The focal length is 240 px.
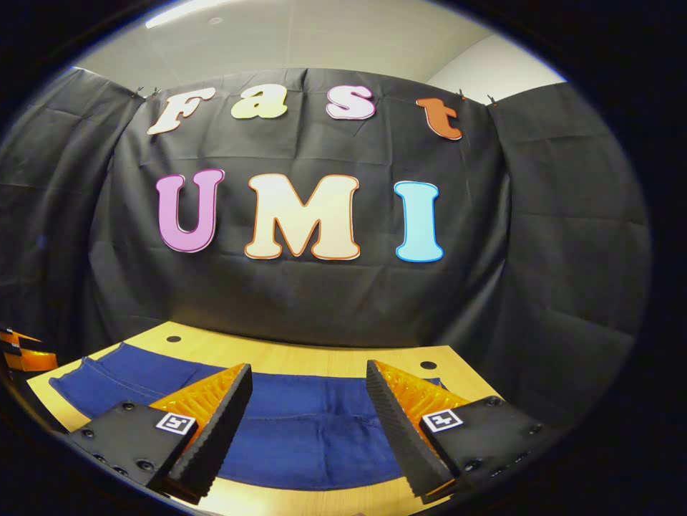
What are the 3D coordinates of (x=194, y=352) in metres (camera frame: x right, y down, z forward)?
(-0.380, 0.283, 0.454)

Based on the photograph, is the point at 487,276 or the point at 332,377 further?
the point at 487,276

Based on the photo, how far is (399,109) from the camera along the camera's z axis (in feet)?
2.249

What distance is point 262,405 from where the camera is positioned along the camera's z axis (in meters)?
0.327

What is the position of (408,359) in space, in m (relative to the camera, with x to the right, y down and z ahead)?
(0.193, 0.320, 0.573)

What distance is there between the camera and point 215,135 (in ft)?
1.865

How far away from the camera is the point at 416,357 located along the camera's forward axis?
578 mm

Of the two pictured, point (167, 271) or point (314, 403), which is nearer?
point (314, 403)

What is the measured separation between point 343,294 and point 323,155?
0.470 metres

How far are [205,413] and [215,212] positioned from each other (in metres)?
0.636

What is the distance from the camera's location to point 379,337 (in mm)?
646

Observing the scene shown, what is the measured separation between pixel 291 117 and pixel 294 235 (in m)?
0.476

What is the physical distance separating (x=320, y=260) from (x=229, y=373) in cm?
51.3

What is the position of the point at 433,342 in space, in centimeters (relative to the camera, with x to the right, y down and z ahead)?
(30.7, 30.9, 67.3)

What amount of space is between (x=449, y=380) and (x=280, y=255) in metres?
0.591

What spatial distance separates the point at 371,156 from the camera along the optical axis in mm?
655

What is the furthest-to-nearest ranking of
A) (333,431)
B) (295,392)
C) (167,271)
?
(167,271) → (295,392) → (333,431)

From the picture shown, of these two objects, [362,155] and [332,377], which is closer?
[332,377]

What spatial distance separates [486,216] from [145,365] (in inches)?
45.04

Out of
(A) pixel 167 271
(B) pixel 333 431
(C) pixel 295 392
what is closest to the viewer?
(B) pixel 333 431

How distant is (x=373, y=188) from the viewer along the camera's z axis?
2.128 ft

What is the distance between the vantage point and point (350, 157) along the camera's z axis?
643 mm

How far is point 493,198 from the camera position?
71.8 cm
